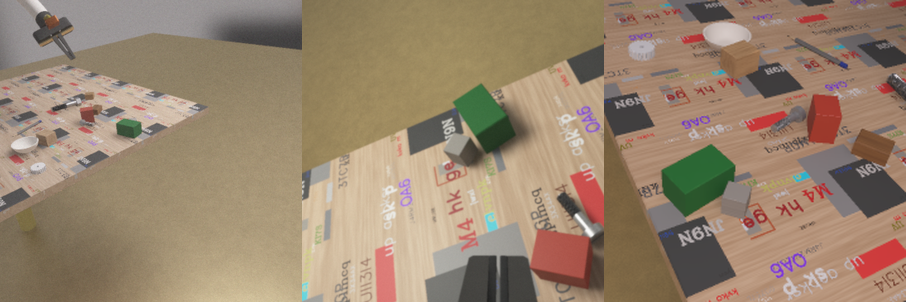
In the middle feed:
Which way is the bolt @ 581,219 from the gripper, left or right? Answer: Right.
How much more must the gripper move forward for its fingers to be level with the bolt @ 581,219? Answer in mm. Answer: 169 mm.
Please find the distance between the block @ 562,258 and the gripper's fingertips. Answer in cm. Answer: 16.8 cm.
